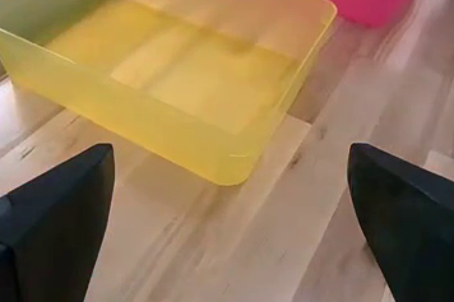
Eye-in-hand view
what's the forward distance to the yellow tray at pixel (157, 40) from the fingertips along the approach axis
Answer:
12.4 in
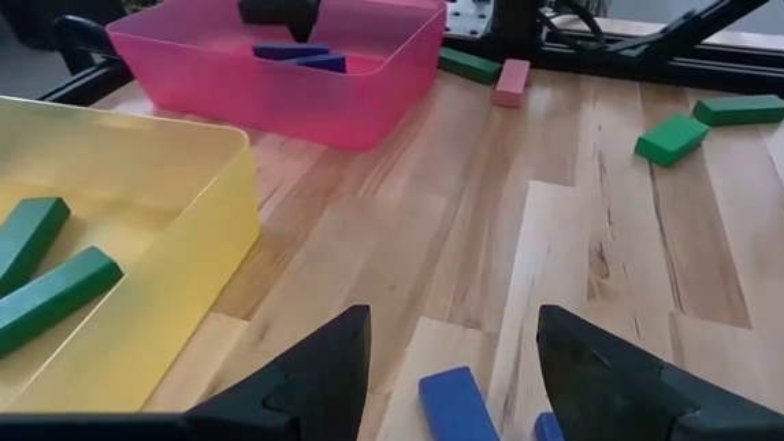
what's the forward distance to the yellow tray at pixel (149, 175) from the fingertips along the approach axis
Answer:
7.7 in
